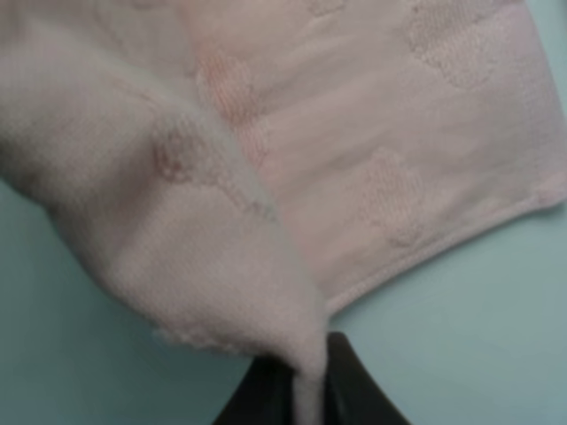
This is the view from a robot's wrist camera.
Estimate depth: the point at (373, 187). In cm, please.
19.9 centimeters

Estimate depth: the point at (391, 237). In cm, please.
20.0 centimeters

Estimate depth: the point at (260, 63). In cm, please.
18.8 centimeters

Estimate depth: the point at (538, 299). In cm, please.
22.5 centimeters

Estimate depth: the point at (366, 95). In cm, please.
19.6 centimeters

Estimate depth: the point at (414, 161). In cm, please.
20.0 centimeters

